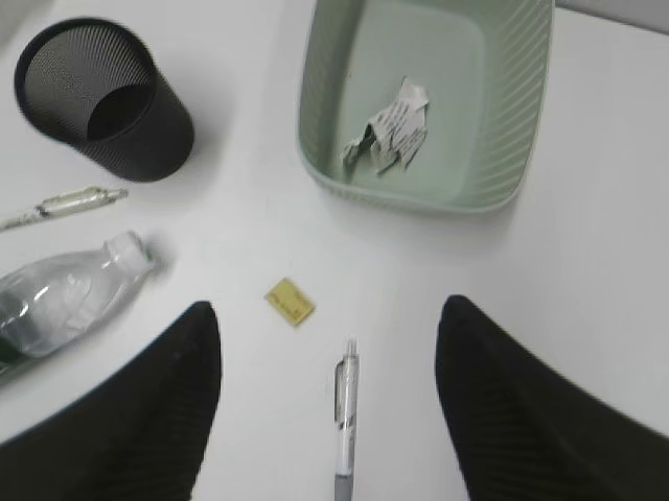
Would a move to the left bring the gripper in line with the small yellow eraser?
Yes.
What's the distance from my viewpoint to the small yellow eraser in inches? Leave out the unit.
14.7
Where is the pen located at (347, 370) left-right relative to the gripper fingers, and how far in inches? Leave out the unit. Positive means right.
0.6
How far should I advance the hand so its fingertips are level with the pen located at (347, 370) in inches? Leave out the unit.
7.7
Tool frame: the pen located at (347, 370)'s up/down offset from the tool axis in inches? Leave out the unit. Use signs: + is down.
6.8
